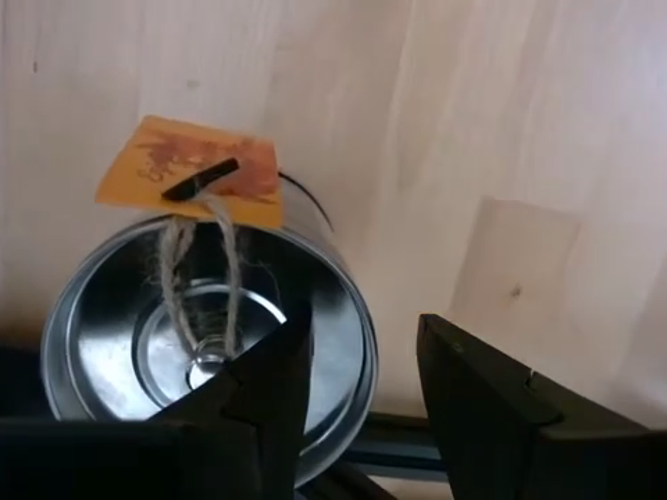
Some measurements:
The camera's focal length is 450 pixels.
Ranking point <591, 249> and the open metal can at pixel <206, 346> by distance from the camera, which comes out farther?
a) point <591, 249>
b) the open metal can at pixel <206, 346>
a
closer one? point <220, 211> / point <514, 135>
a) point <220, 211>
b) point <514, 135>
a
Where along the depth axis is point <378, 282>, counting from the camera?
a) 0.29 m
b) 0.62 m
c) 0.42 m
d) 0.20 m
d
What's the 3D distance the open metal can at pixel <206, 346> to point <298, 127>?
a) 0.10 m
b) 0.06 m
a
